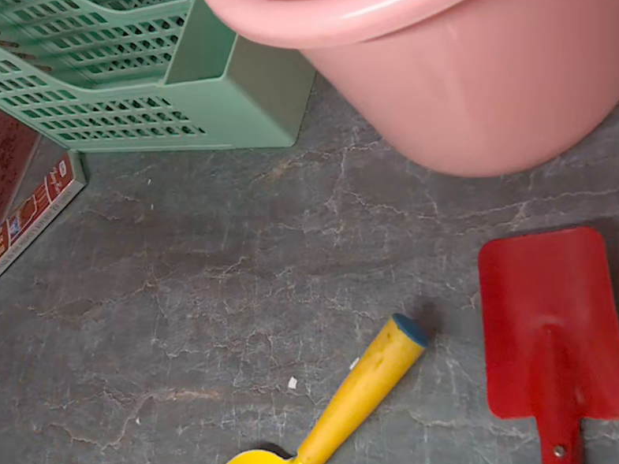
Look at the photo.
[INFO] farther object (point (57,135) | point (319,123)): point (57,135)
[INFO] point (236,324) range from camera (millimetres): 399
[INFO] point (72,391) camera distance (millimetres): 472
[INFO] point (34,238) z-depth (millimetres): 590
